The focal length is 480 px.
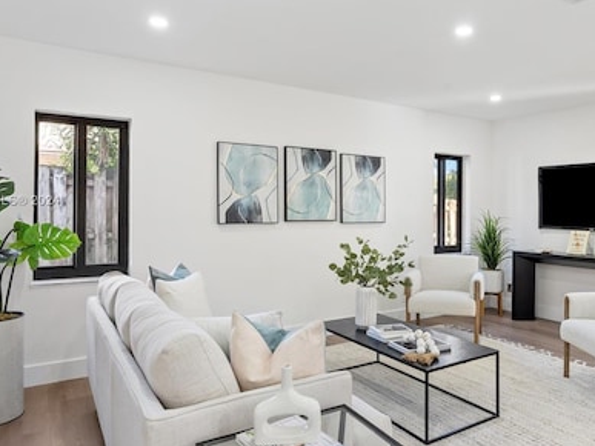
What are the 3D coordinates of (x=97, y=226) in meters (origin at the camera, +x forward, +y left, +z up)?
(4.23, 1.63, -0.02)

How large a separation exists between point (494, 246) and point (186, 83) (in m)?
4.05

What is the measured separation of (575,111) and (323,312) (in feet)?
12.3

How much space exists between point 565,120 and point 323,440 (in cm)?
526

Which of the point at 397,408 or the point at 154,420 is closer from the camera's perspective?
the point at 154,420

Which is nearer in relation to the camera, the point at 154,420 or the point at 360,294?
the point at 154,420

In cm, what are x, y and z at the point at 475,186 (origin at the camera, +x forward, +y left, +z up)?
(625, -242, 49)

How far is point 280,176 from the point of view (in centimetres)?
481

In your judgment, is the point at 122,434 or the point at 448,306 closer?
the point at 122,434

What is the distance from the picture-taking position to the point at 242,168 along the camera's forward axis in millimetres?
4588

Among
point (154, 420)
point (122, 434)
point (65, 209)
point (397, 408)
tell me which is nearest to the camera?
point (154, 420)

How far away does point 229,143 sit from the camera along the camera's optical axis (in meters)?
4.53

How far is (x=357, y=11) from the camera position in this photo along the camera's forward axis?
295 cm

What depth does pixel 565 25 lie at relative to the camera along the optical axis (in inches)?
117

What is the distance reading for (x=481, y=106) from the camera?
545cm

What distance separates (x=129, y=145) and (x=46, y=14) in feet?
3.80

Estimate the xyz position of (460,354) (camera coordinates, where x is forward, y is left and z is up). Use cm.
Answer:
(299, -104, -83)

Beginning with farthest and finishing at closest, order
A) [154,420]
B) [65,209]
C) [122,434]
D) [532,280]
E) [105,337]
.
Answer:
[532,280] → [65,209] → [105,337] → [122,434] → [154,420]

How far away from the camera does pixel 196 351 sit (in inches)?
69.1

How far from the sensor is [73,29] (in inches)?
138

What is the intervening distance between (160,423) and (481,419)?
216 centimetres

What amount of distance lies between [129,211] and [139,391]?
2.61 m

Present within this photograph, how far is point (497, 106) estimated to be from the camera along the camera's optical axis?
17.7 feet
